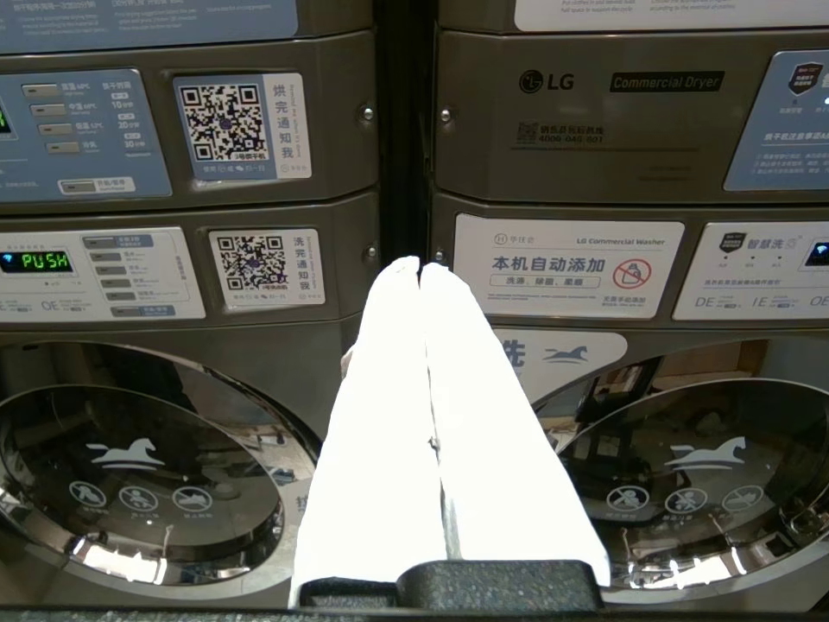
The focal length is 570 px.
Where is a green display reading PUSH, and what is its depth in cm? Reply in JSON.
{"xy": [41, 262], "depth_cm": 54.9}
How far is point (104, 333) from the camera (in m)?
0.607
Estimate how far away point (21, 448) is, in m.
0.780
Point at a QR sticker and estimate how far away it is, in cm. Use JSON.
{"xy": [268, 260], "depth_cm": 54.9}
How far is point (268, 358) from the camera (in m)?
0.631
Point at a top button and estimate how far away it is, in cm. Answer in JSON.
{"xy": [34, 89], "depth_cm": 44.2}
